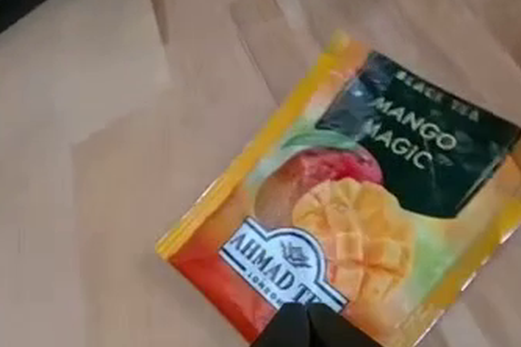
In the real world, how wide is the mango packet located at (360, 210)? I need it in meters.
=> 0.070 meters
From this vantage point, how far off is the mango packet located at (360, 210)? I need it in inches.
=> 4.3 inches
